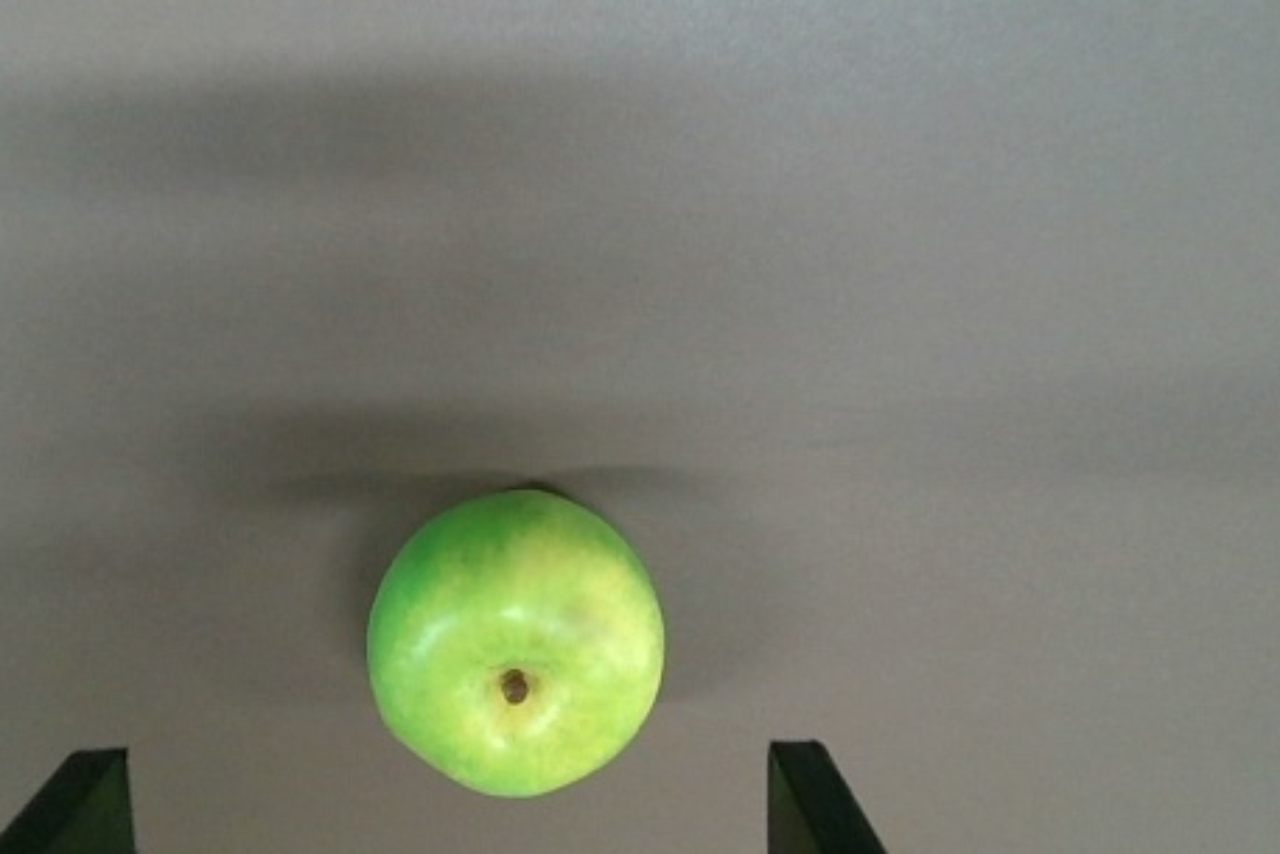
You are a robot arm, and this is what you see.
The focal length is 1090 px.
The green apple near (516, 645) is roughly 78 millimeters across.
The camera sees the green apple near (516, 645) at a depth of 273 millimeters.
